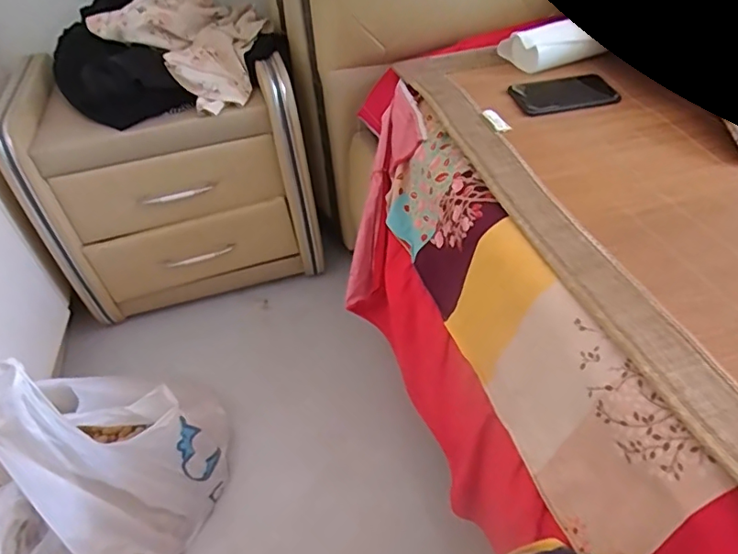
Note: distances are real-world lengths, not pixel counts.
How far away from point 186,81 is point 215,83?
2.12 inches

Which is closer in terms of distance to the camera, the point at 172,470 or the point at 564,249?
the point at 564,249

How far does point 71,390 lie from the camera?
31.46 inches

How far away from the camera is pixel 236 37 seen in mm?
947

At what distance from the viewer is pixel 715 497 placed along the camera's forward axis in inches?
15.01

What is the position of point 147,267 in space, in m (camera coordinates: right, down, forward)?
(-0.450, -0.020, 1.096)

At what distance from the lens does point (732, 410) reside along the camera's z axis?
15.80 inches

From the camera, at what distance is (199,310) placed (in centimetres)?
117.7

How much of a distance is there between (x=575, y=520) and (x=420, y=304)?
32.6 cm

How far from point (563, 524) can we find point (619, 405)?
0.402 ft

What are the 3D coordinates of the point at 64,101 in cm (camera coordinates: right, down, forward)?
(-48.8, -28.2, 86.7)

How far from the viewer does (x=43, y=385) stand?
0.790 m

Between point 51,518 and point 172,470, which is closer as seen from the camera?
point 51,518

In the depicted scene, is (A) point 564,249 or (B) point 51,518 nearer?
(A) point 564,249

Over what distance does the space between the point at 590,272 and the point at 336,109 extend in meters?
0.515

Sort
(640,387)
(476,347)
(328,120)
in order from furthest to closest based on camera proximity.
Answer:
(328,120) → (476,347) → (640,387)

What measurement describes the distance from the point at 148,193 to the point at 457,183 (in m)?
0.674

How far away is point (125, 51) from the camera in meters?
0.858

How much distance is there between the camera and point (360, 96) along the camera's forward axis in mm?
881

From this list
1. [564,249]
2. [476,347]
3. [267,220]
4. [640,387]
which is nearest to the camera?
[640,387]

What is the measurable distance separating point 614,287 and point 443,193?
0.251 metres

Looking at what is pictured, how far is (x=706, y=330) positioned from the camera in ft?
1.520

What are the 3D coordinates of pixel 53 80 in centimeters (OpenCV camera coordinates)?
(-48.5, -30.3, 83.3)
